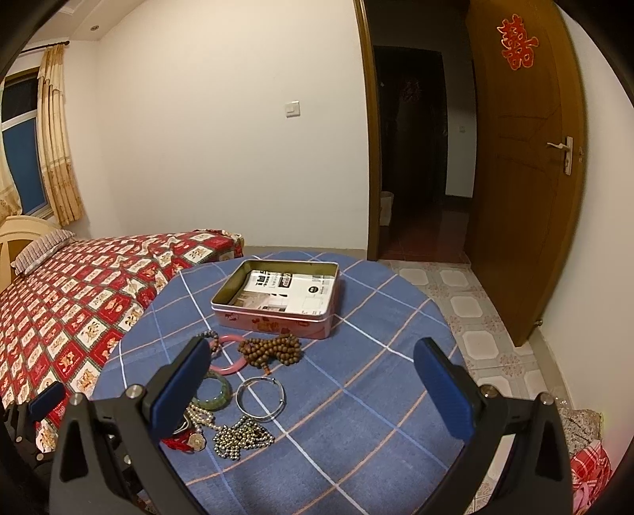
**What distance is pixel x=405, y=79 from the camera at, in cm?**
202.5

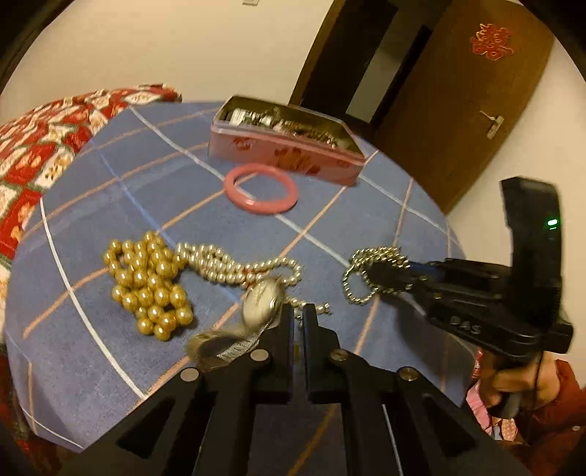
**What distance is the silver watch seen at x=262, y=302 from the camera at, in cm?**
12.9

